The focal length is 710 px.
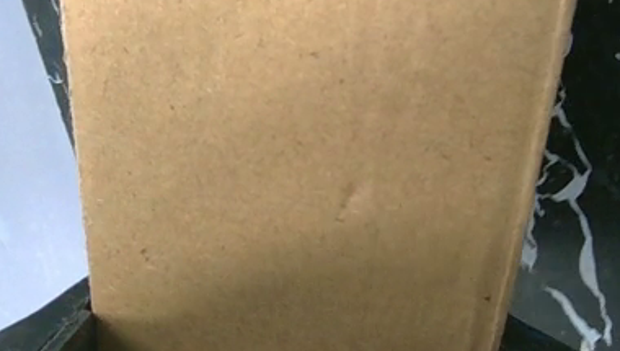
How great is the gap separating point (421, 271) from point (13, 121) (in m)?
0.57

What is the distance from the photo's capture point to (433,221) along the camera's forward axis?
8.4 cm

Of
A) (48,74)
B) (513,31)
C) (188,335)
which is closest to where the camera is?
(513,31)

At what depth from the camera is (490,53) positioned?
0.246ft

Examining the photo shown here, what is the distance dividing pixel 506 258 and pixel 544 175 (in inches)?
8.82

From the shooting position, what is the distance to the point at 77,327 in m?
0.10

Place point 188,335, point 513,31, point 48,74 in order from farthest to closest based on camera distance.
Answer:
point 48,74 > point 188,335 > point 513,31

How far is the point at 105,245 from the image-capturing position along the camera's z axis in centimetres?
9.4

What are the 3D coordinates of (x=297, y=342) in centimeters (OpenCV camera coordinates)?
(-0.2, 2.2, 9.4)

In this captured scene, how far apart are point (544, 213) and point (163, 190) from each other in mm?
242

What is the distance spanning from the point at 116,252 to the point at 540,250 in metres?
0.24

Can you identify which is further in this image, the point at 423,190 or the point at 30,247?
the point at 30,247

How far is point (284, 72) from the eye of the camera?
8.0 centimetres

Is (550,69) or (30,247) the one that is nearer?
(550,69)

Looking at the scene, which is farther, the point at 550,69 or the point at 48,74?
the point at 48,74

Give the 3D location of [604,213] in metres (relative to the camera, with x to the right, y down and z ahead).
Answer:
(0.116, 0.015, 0.281)

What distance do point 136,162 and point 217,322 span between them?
2.4 cm

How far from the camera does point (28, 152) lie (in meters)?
0.59

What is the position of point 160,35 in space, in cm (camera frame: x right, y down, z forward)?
(-1.7, -1.6, 8.1)

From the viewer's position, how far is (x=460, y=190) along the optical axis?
8.2cm

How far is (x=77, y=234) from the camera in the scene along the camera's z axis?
1.961 ft

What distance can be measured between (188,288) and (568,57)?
0.742 ft

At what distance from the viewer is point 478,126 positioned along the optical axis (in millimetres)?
78
